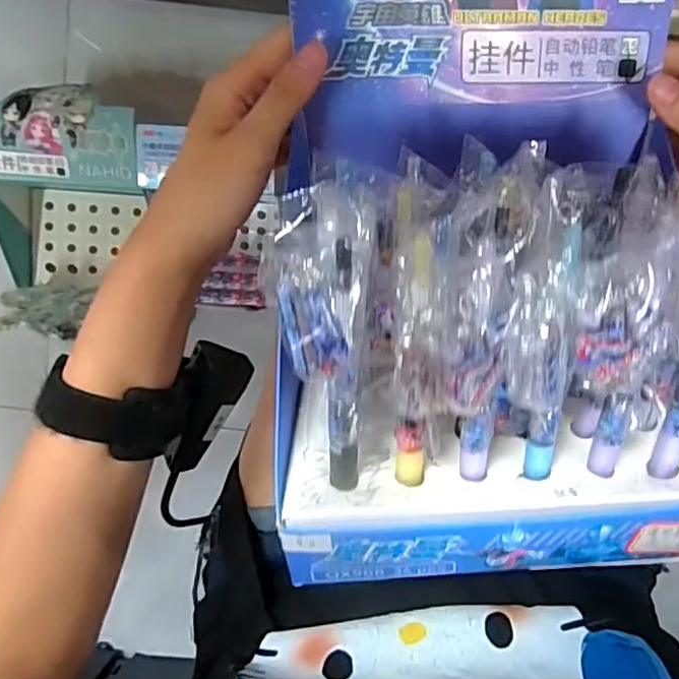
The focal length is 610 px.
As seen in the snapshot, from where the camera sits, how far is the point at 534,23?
278 millimetres

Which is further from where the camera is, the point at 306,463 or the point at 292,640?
the point at 292,640

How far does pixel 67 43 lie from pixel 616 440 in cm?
86.1

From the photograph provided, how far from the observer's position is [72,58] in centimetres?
83.5

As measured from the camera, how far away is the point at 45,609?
0.30 metres

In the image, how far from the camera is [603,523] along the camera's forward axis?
0.752 ft

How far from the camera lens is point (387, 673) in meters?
0.29

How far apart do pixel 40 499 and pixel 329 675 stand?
0.15 m

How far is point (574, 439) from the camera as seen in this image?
0.869ft

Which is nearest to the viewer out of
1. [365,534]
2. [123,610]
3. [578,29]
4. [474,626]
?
[365,534]

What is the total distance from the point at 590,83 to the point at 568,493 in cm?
20.0

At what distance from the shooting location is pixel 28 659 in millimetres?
296

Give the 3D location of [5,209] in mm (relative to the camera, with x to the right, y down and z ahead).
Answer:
(-377, -153, 770)

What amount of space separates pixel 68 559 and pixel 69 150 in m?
0.51

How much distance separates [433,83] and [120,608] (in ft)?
2.89

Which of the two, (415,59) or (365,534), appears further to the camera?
(415,59)

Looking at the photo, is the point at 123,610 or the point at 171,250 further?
the point at 123,610

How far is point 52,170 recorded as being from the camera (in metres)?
0.70

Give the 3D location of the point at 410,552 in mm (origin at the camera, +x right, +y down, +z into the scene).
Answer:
(30, 84, 244)

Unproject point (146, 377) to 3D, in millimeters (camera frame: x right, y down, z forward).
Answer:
(-88, 17, 311)

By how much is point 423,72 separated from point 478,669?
0.950 ft

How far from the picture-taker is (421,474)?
25.2cm

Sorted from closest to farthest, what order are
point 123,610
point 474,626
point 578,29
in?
point 578,29 < point 474,626 < point 123,610
